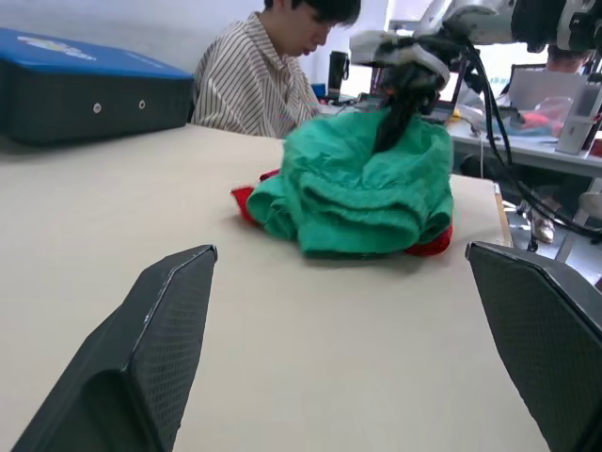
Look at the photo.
does the spot at (393,146) sit closer to the lens than the spot at (572,276) does
Reply YES or NO. NO
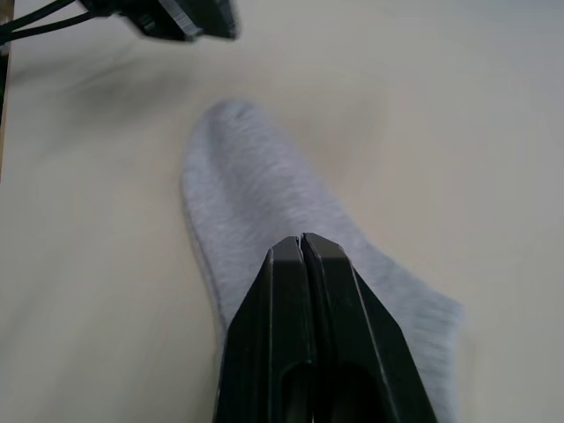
does the spot at (210,223) sit closer to the lens than the spot at (11,159) does
Reply YES or NO. YES
